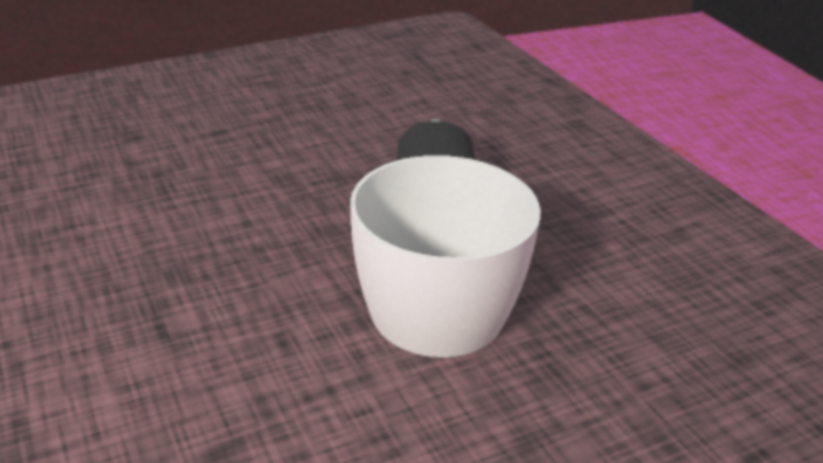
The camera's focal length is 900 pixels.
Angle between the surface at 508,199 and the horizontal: 87 deg
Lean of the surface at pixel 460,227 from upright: 11 deg
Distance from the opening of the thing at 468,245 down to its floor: 4.8 cm
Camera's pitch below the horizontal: 35 deg
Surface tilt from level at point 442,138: 3 deg
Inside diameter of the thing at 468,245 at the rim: 6.8 cm
